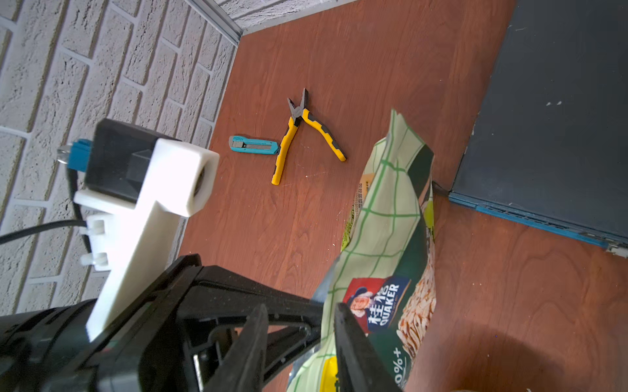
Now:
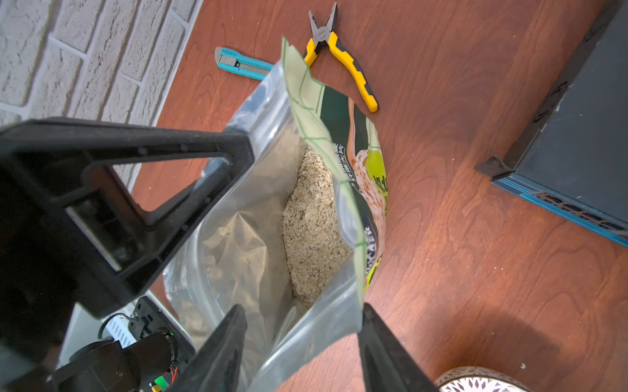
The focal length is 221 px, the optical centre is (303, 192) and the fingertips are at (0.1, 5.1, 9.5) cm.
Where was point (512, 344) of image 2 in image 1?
[511, 366]
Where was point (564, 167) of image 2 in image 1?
[490, 180]
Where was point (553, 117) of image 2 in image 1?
[471, 140]
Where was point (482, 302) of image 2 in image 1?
[469, 321]
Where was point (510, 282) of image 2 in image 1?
[492, 297]
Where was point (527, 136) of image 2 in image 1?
[461, 158]
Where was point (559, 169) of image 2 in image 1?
[487, 182]
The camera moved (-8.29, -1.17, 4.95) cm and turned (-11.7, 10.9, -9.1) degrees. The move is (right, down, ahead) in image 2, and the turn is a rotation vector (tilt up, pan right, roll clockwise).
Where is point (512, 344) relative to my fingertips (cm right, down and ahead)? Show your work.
Same point in image 1: (511, 366)
Lens distortion: small
Without the rotation = (511, 366) rotated by (11.7, -10.9, 9.1) degrees = (406, 307)
Parallax in x = 406 - 512 = -106 px
Pixels from centre = 406 - 303 = 103 px
Depth = (focal length * move right - pixels from centre * move ahead) / parallax = (221 * (-8.29) - 103 * 4.95) / (-106) = (-1832.09 - 509.85) / (-106) = -2341.94 / (-106) = 22.1 cm
Right of the camera ~ 21.1 cm
Down from the camera ~ 14.3 cm
From the fingertips = (right, down, depth) - fingertips = (21.1, 14.3, 22.1) - (0.1, 5.1, 9.5) = (21.0, 9.2, 12.6) cm
Between the fingers? no
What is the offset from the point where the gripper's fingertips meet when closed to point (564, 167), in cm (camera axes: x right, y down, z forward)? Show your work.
Same point in image 1: (490, 180)
Lens distortion: small
Without the rotation = (490, 180) rotated by (11.7, -10.9, 9.1) degrees = (433, 162)
Parallax in x = 433 - 564 = -131 px
Pixels from centre = 433 - 303 = 130 px
Depth = (focal length * move right - pixels from centre * move ahead) / parallax = (221 * (-8.29) - 130 * 4.95) / (-131) = (-1832.09 - 643.5) / (-131) = -2475.59 / (-131) = 18.9 cm
Right of the camera ~ 22.5 cm
Down from the camera ~ -2.0 cm
From the fingertips = (right, down, depth) - fingertips = (22.5, -2.0, 18.9) - (0.1, 5.1, 9.5) = (22.4, -7.1, 9.4) cm
Between the fingers? no
